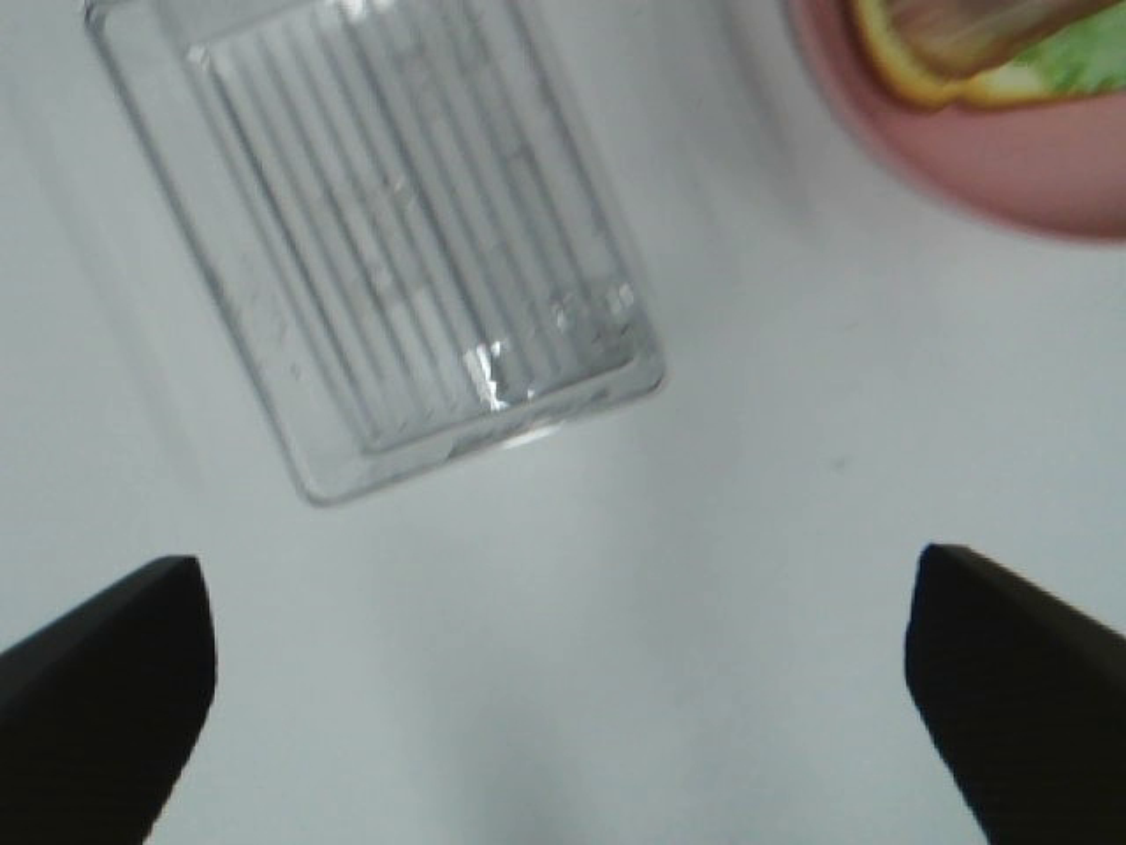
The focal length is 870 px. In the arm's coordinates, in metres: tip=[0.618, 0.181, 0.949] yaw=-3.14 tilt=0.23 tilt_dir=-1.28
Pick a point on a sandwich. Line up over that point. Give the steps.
Sandwich: pixel (982, 53)
Spot straight below the gripper: (585, 388)
Offset right in the picture: about 0.128 m
Offset up in the picture: about 0.119 m
Picture right, in the arm's axes = (cos(yaw), sin(yaw)) = (cos(-3.14), sin(-3.14)) = (-1.000, -0.002)
Picture up, in the arm's axes = (-sin(yaw), cos(yaw)) = (0.002, -1.000)
Move = offset right * picture right + offset up * picture up = 0.128 * (-1.000, -0.002) + 0.119 * (0.002, -1.000) = (-0.128, -0.119) m
Target = tip + move = (0.618, 0.181) + (-0.128, -0.119) = (0.490, 0.062) m
Length of the move = sqrt((-0.128)^2 + (-0.119)^2) = 0.175 m
Lined up before the move (within 0.02 m)? 0.175 >= 0.02, so no
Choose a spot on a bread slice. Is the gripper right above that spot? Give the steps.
Bread slice: pixel (1033, 78)
Spot straight below the gripper: (585, 388)
Offset right in the picture: about 0.146 m
Offset up in the picture: about 0.112 m
Picture right, in the arm's axes = (cos(yaw), sin(yaw)) = (cos(-3.14), sin(-3.14)) = (-1.000, -0.002)
Picture up, in the arm's axes = (-sin(yaw), cos(yaw)) = (0.002, -1.000)
Move = offset right * picture right + offset up * picture up = 0.146 * (-1.000, -0.002) + 0.112 * (0.002, -1.000) = (-0.146, -0.112) m
Target = tip + move = (0.618, 0.181) + (-0.146, -0.112) = (0.472, 0.069) m
Length of the move = sqrt((-0.146)^2 + (-0.112)^2) = 0.184 m
Lined up (within 0.02 m)? 0.184 >= 0.02, so no
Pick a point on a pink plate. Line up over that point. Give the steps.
Pink plate: pixel (1042, 168)
Spot straight below the gripper: (585, 388)
Offset right in the picture: about 0.160 m
Offset up in the picture: about 0.085 m
Picture right, in the arm's axes = (cos(yaw), sin(yaw)) = (cos(-3.14), sin(-3.14)) = (-1.000, -0.002)
Picture up, in the arm's axes = (-sin(yaw), cos(yaw)) = (0.002, -1.000)
Move = offset right * picture right + offset up * picture up = 0.160 * (-1.000, -0.002) + 0.085 * (0.002, -1.000) = (-0.160, -0.085) m
Target = tip + move = (0.618, 0.181) + (-0.160, -0.085) = (0.458, 0.096) m
Length of the move = sqrt((-0.160)^2 + (-0.085)^2) = 0.181 m
Lined up before the move (within 0.02 m)? 0.181 >= 0.02, so no
